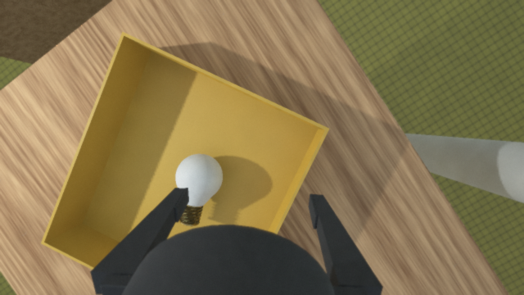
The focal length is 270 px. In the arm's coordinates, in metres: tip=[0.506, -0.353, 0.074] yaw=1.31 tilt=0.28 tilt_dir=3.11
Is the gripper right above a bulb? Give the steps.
Bulb: at (199, 184)
Where the gripper would land: (266, 162)
Error right in the image ≈ -0.071 m
Error up in the image ≈ -0.022 m
Image right, in the arm's axes = (cos(yaw), sin(yaw)) = (cos(1.31), sin(1.31)) = (0.258, 0.966)
Image up, in the arm's axes = (-sin(yaw), cos(yaw)) = (-0.966, 0.258)
Move = error right × image right + error up × image up = -0.071 × (0.258, 0.966) + (-0.022) × (-0.966, 0.258) = (0.003, -0.074) m
Target = tip + move = (0.506, -0.353) + (0.003, -0.074) = (0.509, -0.427) m
Length of the move = √(0.003² + (-0.074)²) = 0.074 m
Lined up (within 0.02 m)? 0.074 ≥ 0.02, so no
